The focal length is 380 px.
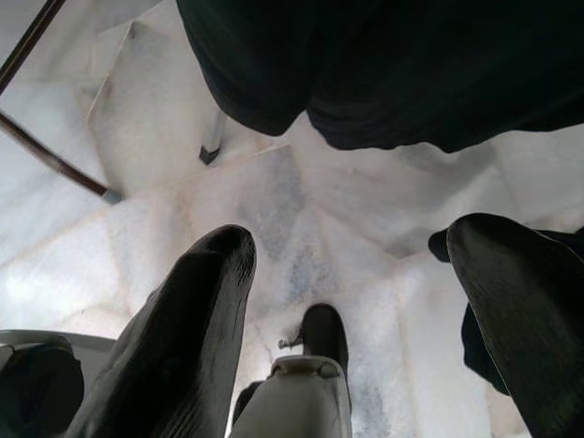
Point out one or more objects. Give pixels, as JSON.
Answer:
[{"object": "black garment", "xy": [396, 61]}]

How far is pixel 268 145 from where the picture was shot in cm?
66.3

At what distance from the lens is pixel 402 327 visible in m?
0.637

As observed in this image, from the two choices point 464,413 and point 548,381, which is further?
point 464,413

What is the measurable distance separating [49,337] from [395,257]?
1.639ft

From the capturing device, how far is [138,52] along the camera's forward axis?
696mm

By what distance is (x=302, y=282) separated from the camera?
64.9 centimetres

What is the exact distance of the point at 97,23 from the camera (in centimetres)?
70.4

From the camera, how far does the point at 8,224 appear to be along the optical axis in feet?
2.249

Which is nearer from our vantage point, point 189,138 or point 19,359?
point 19,359

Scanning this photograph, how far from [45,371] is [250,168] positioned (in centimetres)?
43.6

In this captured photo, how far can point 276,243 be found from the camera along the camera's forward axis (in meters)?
0.655

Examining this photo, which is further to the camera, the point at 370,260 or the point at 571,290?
the point at 370,260

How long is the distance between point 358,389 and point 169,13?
750 millimetres

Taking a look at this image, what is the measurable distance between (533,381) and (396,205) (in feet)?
1.956

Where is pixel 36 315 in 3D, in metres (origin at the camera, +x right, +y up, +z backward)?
(-0.457, -0.172, -0.678)

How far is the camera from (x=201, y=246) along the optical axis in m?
0.081

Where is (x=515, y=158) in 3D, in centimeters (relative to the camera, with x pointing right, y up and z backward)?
(38.1, 10.2, -64.1)
